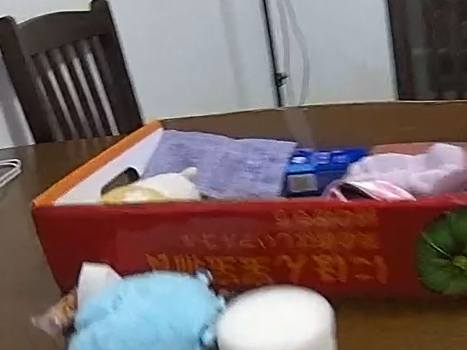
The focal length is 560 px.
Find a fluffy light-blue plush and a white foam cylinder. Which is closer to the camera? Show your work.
Fluffy light-blue plush: at (142, 330), depth ~ 28.8 cm
White foam cylinder: at (277, 349), depth ~ 25.5 cm
Comparison: 25.5 < 28.8
Closer to the camera: white foam cylinder
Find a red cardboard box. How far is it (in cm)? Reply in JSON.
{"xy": [295, 248], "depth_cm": 32.1}
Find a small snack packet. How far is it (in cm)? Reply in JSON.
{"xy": [56, 319], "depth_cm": 34.8}
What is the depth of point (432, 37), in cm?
121.6
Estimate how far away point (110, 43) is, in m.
1.216
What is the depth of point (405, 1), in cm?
114.9
